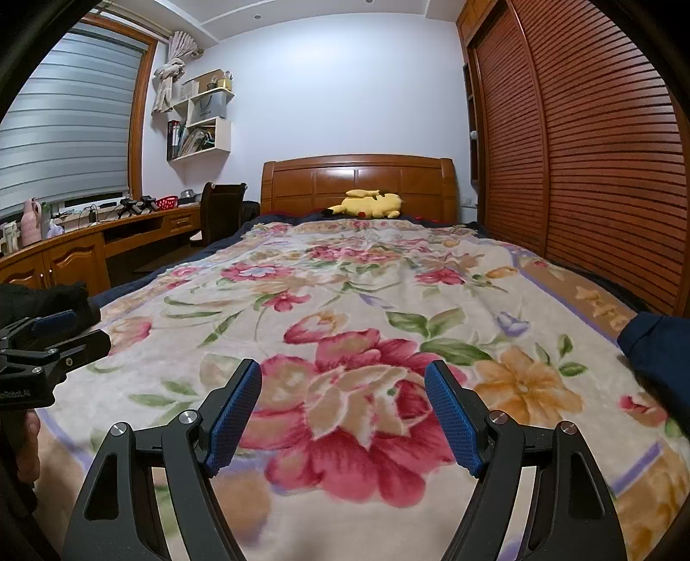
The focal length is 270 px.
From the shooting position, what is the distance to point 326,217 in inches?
60.15

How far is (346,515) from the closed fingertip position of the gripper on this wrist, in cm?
8.7

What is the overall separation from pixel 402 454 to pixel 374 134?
1936 mm

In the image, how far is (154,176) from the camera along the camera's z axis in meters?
1.534

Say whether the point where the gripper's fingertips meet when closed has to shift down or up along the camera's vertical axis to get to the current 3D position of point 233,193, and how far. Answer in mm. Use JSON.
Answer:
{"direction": "up", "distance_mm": 622}

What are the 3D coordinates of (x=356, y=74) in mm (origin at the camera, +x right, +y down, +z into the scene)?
(95, -1633, 1472)

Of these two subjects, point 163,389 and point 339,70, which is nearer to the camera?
point 163,389

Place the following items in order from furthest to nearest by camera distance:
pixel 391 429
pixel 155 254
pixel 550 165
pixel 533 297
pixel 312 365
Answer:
pixel 155 254, pixel 550 165, pixel 533 297, pixel 312 365, pixel 391 429

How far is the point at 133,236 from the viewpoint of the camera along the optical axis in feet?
3.554

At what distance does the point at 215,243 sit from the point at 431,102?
5.668ft

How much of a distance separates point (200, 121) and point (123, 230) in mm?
1032

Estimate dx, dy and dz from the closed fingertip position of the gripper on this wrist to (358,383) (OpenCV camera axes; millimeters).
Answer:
(12, 39, 97)

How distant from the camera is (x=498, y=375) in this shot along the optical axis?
0.699 feet

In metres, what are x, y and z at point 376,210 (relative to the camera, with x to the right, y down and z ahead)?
(0.192, -0.504, 1.520)

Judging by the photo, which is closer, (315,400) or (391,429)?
(391,429)

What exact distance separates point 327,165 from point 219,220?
84.0 centimetres

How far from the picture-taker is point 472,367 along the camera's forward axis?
0.761 ft

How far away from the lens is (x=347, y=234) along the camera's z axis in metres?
1.275

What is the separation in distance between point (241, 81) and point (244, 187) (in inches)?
42.18

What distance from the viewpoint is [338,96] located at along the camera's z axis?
5.094 ft

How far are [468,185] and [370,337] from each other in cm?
182.8

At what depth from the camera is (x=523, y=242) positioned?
1021 mm

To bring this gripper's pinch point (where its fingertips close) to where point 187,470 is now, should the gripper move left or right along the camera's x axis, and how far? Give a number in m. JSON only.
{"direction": "left", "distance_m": 0.040}

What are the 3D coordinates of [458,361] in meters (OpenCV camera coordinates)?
(0.113, 0.063, 0.242)

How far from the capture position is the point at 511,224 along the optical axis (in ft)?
3.671

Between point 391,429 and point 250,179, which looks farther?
point 250,179

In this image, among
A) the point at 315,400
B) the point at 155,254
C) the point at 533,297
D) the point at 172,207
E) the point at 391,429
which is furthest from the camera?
the point at 172,207
